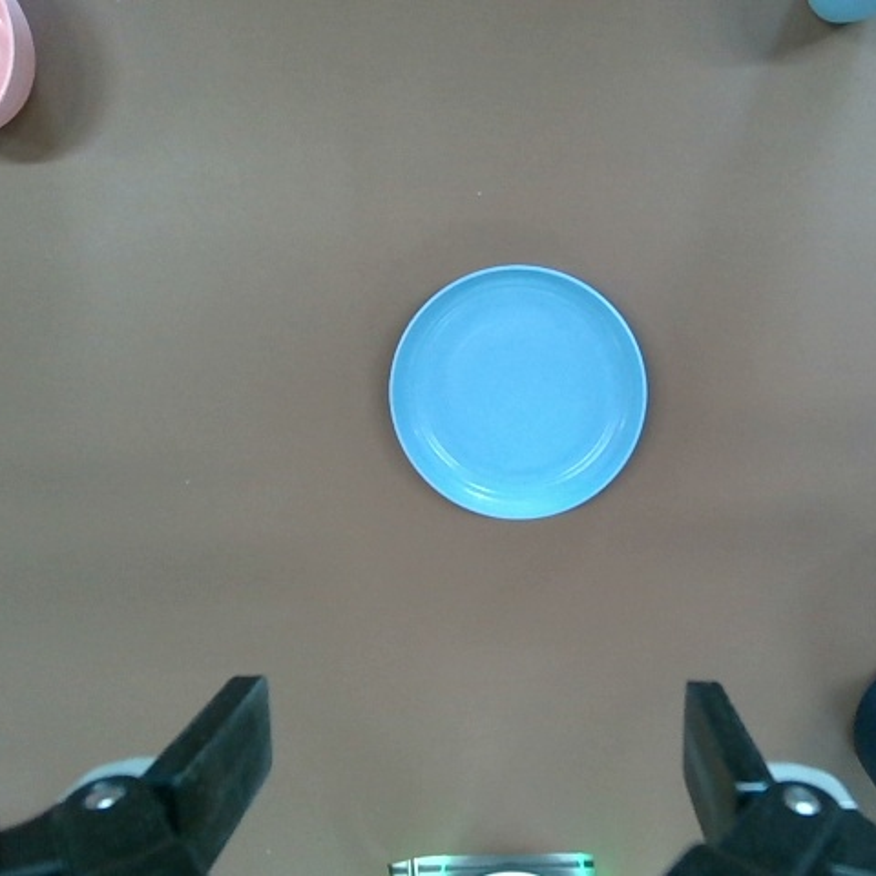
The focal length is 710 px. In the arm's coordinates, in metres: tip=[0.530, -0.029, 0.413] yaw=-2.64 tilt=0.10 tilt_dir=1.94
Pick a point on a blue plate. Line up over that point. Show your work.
Blue plate: pixel (517, 395)
Going straight down, the gripper lands at: (517, 407)
Error right in the image: about 0.000 m
Error up in the image: about 0.010 m
Image right, in the arm's axes = (cos(yaw), sin(yaw)) = (cos(-2.64), sin(-2.64)) = (-0.877, -0.481)
Image up, in the arm's axes = (-sin(yaw), cos(yaw)) = (0.481, -0.877)
Move = error right * image right + error up * image up = 0.000 * (-0.877, -0.481) + 0.010 * (0.481, -0.877) = (0.005, -0.009) m
New position = tip + move = (0.530, -0.029) + (0.005, -0.009) = (0.535, -0.038) m
Length of the move = sqrt(0.005^2 + (-0.009)^2) = 0.010 m
Lined up before moving (within 0.02 m)? 0.010 < 0.02, so yes
